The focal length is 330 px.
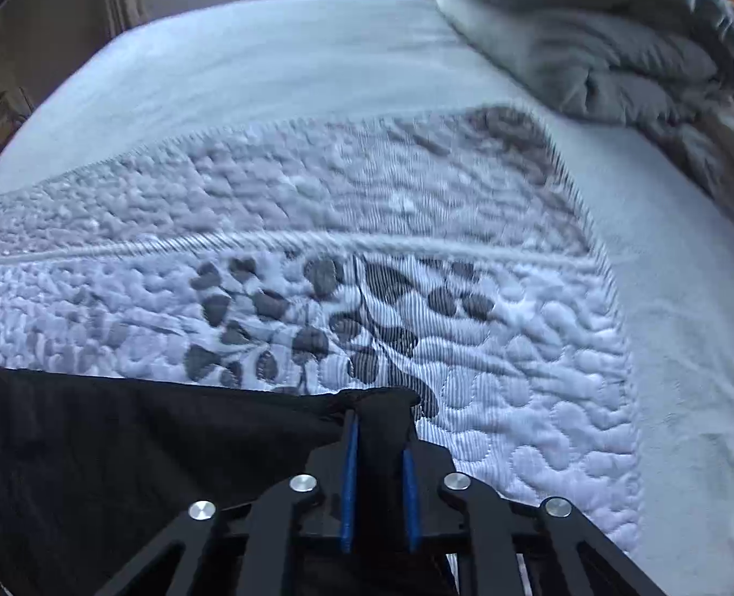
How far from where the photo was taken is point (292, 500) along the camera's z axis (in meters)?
0.067

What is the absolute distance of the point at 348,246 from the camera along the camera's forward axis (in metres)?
0.216

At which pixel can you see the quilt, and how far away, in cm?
(486, 237), 21.7 cm

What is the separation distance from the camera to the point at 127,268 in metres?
0.213

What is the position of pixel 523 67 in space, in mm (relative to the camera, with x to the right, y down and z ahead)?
(214, -337, 351)

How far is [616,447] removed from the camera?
0.469 feet

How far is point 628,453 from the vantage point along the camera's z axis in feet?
0.460

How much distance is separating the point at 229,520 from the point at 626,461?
0.211 m

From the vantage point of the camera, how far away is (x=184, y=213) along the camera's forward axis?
24.0 cm

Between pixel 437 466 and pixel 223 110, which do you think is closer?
pixel 437 466

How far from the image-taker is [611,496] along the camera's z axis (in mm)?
128

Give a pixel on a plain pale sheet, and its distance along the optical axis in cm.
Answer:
(270, 64), 40.0 cm

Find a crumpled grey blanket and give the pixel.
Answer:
(621, 46)

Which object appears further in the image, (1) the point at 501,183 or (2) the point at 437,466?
(1) the point at 501,183

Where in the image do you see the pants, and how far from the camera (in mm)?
(107, 440), 137 mm

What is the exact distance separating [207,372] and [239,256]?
8.1 cm

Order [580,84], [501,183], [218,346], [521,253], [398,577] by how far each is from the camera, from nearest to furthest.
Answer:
[398,577], [218,346], [521,253], [501,183], [580,84]

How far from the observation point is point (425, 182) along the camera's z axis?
245mm

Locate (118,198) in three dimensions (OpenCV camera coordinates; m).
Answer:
(-0.253, -0.110, 0.259)

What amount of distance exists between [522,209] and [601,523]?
0.736ft

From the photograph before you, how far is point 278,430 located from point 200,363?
0.073 meters
